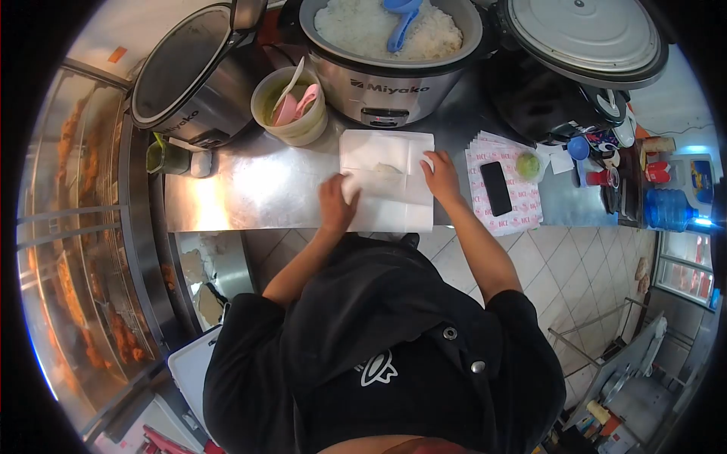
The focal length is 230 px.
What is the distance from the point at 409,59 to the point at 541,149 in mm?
588

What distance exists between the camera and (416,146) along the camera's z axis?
0.61m

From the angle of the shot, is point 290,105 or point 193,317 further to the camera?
point 193,317

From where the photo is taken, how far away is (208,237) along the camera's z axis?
1268 mm

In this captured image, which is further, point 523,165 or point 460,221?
point 523,165

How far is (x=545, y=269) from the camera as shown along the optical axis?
62.44 inches

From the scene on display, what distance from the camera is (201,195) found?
61.6 centimetres

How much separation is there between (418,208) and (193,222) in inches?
29.52

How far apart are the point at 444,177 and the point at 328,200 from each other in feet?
0.91

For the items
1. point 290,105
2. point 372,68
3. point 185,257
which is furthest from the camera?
point 185,257

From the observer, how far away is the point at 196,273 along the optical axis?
4.436 ft

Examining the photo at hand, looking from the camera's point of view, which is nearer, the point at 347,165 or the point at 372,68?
the point at 372,68

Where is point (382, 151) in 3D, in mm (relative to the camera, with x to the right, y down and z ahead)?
(20, -238, 623)

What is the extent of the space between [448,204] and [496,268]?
0.19 m

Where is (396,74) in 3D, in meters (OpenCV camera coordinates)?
(0.036, -0.271, 0.320)

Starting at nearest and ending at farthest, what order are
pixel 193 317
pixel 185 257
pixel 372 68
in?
pixel 372 68, pixel 193 317, pixel 185 257

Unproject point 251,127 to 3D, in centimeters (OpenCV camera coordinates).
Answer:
(-38.8, -34.1, 59.7)

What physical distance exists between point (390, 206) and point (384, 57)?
37.9 centimetres

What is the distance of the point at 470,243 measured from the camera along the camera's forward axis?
1.522 ft

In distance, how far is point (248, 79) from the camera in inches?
16.55

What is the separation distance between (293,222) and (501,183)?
64.2 cm

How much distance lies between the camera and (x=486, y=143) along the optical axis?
0.63 meters

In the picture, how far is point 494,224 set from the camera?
657 mm
